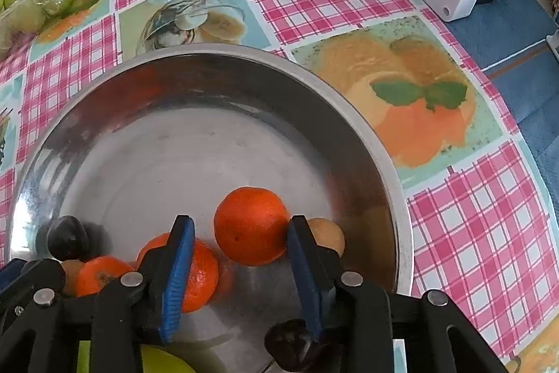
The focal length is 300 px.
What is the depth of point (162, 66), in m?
0.172
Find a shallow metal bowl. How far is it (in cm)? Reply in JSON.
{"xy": [182, 126], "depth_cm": 18.3}
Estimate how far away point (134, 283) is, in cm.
7.5
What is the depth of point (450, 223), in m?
0.127
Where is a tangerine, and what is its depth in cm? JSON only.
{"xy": [252, 218], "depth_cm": 12.0}
